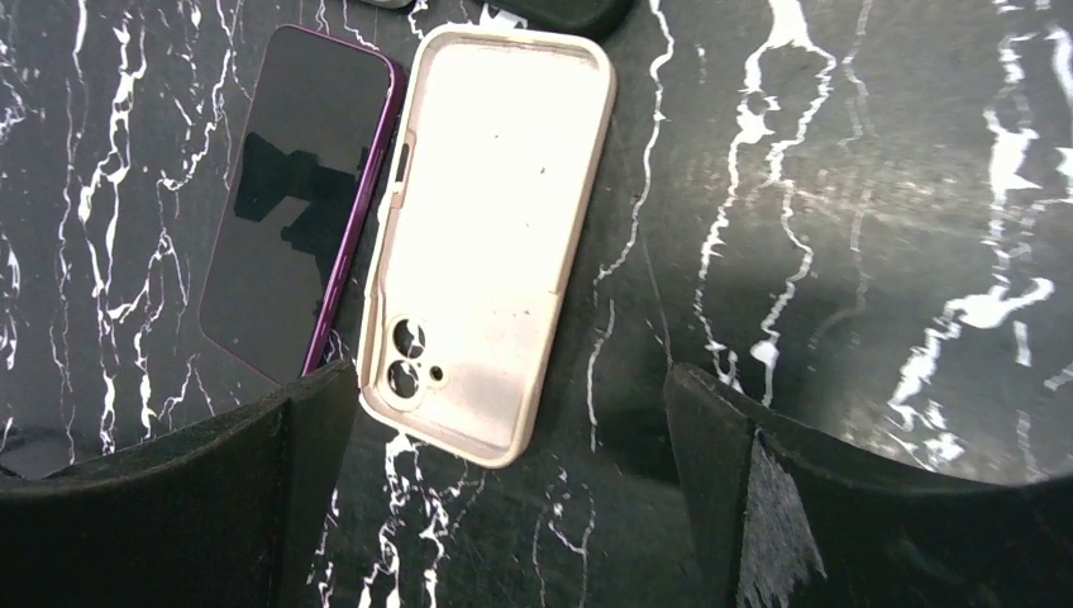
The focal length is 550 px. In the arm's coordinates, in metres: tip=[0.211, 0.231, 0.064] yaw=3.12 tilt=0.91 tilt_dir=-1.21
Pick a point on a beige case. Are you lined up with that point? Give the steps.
Beige case: at (509, 374)
Going straight down, the gripper lands at: (575, 352)
Error right in the image ≈ -0.025 m
Error up in the image ≈ -0.009 m
Image right, in the arm's axes = (cos(yaw), sin(yaw)) = (cos(3.12), sin(3.12)) = (-1.000, 0.022)
Image up, in the arm's axes = (-sin(yaw), cos(yaw)) = (-0.022, -1.000)
Move = error right × image right + error up × image up = -0.025 × (-1.000, 0.022) + (-0.009) × (-0.022, -1.000) = (0.025, 0.008) m
Target = tip + move = (0.211, 0.231) + (0.025, 0.008) = (0.236, 0.239) m
Distance to move = √(0.025² + 0.008²) = 0.026 m
Lined up (within 0.02 m)? 0.026 ≥ 0.02, so no
